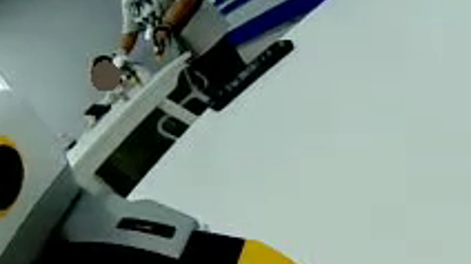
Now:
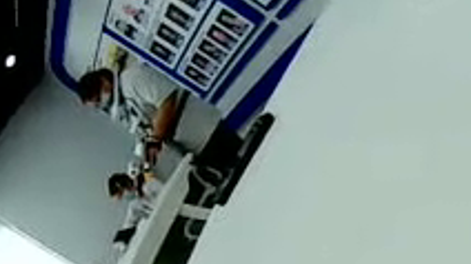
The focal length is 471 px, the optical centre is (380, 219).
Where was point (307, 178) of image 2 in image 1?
[318, 112]
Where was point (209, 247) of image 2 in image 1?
[199, 143]
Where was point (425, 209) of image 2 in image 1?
[433, 174]
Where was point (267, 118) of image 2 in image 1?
[286, 44]
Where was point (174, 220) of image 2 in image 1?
[151, 112]
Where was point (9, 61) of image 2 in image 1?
out of view
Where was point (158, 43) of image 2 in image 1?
out of view
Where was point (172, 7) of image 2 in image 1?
out of view
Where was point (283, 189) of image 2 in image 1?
[289, 114]
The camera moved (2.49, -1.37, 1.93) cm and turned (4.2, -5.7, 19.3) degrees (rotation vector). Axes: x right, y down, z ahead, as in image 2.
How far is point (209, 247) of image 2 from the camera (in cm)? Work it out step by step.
Match in image 1: (199, 143)
Lens distortion: too large to triangulate
Depth ~ 58.5 cm
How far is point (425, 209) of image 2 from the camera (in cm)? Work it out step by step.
Match in image 1: (433, 174)
Lens distortion: small
Without the rotation = (433, 174) rotated by (-4.2, 5.7, -19.3) degrees = (467, 185)
Disparity in x = 467 - 425 = 42 px
Pixels from centre = 467 - 380 = 87 px
Depth = (focal length * move right - pixels from centre * move ahead) / disparity = (471 * 2.49 - 87 * 1.93) / 42 = (1172.79 - 167.91) / 42 = 1004.88 / 42 = 23.9 cm
